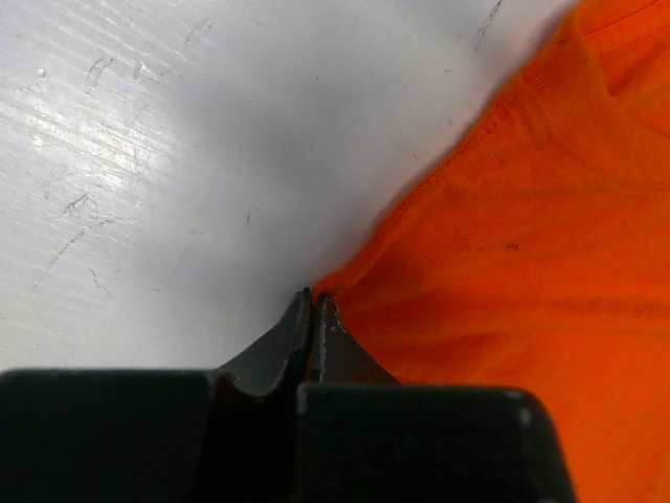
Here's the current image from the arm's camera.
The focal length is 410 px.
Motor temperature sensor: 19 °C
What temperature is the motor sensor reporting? The motor temperature sensor reads 19 °C.
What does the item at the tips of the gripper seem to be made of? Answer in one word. Fabric
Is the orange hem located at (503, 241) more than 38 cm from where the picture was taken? No
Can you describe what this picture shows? The black fingers of a gripper are at the edge of a piece of orange cloth lying on a scuffed, shiny grey surface.
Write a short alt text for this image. A black gripper at the edge of an orange cloth on a scratched grey surface.
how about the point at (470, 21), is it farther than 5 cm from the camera Yes
